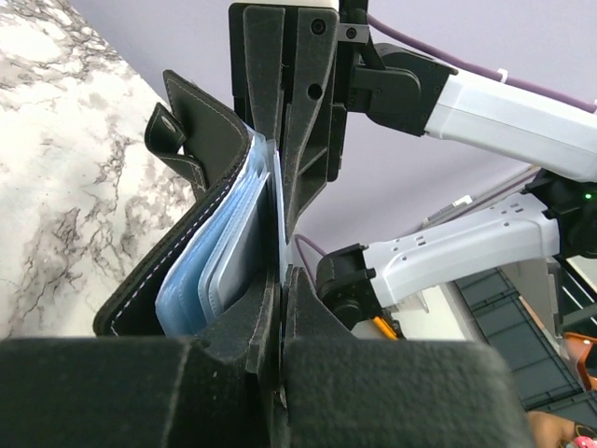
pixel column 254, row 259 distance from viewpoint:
129 mm
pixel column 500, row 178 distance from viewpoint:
720 mm
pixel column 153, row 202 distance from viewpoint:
401 mm
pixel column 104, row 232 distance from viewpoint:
321 mm
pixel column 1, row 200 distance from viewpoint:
256 mm
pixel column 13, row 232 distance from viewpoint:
251 mm
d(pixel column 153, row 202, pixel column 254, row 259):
312 mm
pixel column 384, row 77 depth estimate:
265 mm
